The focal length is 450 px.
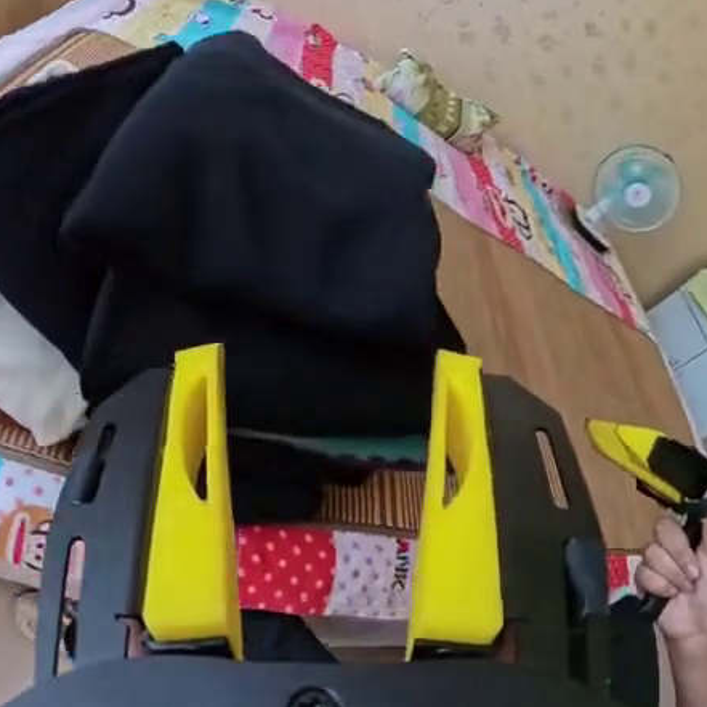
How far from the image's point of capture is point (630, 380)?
5.145 ft

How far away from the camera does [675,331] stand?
9.107ft

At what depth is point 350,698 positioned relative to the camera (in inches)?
1.85

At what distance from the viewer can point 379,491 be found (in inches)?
26.61

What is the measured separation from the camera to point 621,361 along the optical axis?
5.251 feet

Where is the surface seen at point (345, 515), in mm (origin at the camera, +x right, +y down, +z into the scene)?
(-10, 231, 623)

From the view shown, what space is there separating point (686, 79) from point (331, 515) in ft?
8.876

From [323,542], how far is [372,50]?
209.0 centimetres

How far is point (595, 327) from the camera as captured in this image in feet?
5.361

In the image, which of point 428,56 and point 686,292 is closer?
point 428,56

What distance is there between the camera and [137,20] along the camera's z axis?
1.111 metres

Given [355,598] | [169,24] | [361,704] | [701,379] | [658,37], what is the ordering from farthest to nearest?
1. [701,379]
2. [658,37]
3. [169,24]
4. [355,598]
5. [361,704]

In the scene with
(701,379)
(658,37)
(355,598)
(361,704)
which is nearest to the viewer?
(361,704)

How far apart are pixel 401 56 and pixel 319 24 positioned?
42.0cm

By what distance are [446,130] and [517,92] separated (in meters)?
0.549

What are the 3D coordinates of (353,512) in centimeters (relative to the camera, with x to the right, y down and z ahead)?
(0.1, 22.9, 63.2)

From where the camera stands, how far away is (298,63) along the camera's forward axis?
1.462 meters

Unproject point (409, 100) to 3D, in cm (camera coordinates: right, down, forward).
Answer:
(24.2, -105.4, 172.1)

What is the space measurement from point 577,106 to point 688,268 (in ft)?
5.231

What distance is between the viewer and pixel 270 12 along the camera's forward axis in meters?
1.613

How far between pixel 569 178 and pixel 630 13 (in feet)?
3.207

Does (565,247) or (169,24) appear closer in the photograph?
(169,24)

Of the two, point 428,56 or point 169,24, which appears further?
point 428,56
